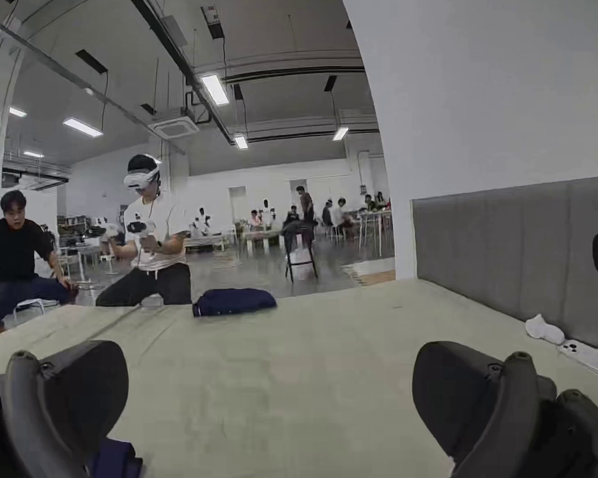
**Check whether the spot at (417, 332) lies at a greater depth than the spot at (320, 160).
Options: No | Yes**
No

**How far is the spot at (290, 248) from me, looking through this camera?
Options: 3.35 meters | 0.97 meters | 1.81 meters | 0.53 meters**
3.35 meters

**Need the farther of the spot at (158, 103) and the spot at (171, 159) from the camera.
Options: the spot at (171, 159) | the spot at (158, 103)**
the spot at (171, 159)

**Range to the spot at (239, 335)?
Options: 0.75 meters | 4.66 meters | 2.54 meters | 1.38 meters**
0.75 meters

